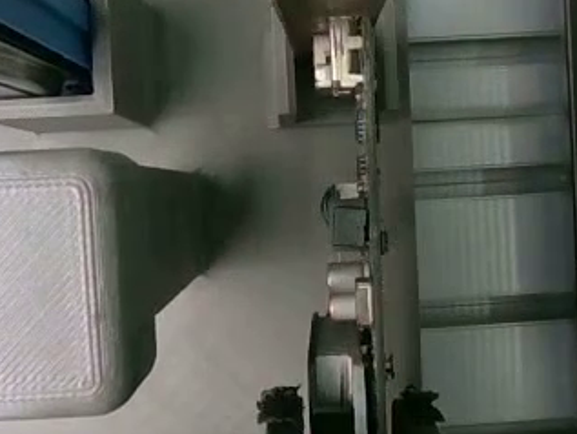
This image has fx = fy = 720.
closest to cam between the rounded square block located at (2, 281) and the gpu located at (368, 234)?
The rounded square block.
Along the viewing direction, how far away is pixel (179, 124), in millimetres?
I'd estimate 213 millimetres.
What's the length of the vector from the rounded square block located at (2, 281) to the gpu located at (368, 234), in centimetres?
Estimated: 8.8 centimetres.
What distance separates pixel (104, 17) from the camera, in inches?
I'd estimate 6.8 inches.
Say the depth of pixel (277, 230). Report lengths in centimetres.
21.4 centimetres or so.
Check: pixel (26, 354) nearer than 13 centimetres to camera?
yes
